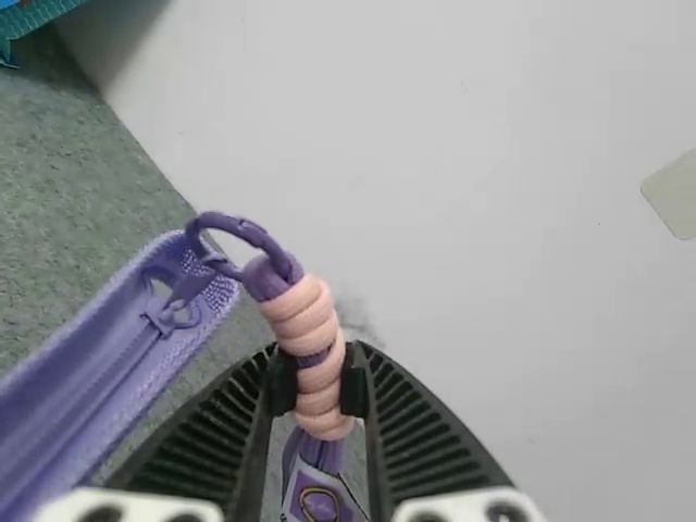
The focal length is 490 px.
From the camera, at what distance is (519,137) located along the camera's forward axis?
41.0cm

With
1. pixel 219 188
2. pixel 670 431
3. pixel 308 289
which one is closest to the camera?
pixel 308 289

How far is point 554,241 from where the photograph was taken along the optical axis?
412 mm

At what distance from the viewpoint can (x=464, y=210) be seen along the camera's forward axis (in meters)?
0.435

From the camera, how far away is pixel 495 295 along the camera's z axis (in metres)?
0.436

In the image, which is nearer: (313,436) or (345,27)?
(313,436)

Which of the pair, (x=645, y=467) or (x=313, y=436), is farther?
(x=645, y=467)

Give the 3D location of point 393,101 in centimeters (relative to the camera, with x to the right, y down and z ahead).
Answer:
(3.1, -14.5, 44.3)

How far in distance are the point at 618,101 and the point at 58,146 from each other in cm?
48.2

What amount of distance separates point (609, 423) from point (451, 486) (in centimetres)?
40.2

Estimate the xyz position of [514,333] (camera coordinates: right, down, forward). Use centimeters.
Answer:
(13.8, 6.3, 43.4)

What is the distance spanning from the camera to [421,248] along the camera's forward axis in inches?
17.88

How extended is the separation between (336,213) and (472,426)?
9.45 inches

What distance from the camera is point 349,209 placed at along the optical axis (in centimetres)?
47.4

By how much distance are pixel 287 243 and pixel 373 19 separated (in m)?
0.225

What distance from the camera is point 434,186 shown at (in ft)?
1.448

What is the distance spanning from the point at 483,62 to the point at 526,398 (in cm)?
29.3

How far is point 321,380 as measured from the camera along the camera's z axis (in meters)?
0.116

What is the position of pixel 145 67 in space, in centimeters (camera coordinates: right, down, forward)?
(-23.0, -21.0, 53.2)

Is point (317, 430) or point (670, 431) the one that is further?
point (670, 431)

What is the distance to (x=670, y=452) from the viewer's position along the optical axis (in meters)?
0.402

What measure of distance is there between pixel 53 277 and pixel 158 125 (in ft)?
0.796

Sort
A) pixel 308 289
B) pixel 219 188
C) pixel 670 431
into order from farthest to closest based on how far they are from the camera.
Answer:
pixel 219 188 > pixel 670 431 > pixel 308 289
